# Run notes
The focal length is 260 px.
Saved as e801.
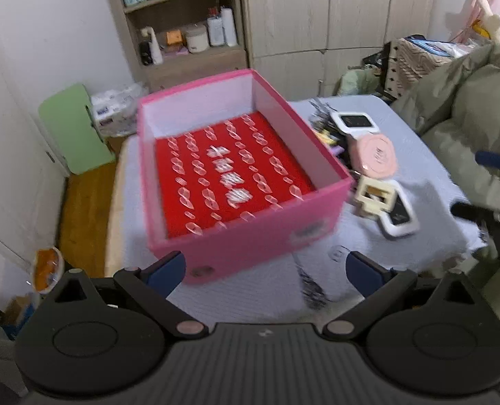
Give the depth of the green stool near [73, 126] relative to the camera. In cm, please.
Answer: 127.6
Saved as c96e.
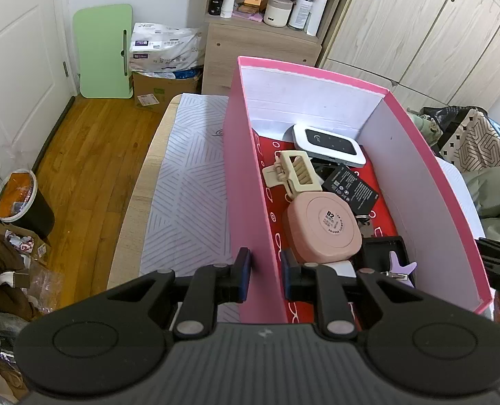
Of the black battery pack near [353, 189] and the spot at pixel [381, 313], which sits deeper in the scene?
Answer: black battery pack near [353, 189]
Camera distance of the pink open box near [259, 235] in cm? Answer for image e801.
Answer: 25.0
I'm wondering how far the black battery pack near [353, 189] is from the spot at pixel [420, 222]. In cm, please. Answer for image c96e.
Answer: 8.9
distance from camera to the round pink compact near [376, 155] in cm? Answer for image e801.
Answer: 35.2
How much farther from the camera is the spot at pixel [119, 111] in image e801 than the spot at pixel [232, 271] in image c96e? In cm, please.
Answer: 103.1
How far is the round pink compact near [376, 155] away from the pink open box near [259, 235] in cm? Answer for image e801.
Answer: 23.3
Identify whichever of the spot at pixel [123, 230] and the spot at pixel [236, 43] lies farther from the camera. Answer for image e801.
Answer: spot at pixel [236, 43]
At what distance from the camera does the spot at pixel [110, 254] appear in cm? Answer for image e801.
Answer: 33.5
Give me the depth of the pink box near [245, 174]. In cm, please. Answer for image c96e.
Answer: 19.0
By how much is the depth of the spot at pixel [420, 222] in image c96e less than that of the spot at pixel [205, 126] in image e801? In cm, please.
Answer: 22.3
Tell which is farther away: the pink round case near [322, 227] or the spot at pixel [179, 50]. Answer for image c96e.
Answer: spot at pixel [179, 50]
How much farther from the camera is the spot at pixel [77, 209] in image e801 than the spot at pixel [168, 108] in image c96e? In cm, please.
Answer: 100.3
